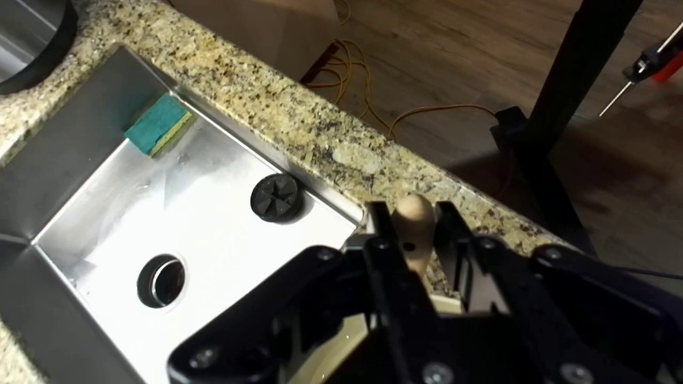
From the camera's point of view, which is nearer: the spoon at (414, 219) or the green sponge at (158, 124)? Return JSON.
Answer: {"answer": "spoon"}
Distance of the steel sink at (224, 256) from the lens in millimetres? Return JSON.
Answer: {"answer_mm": 648}
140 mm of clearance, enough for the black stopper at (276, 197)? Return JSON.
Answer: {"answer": true}
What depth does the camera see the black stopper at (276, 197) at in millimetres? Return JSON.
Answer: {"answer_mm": 630}
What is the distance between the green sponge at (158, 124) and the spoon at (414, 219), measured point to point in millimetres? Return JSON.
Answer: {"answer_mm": 695}
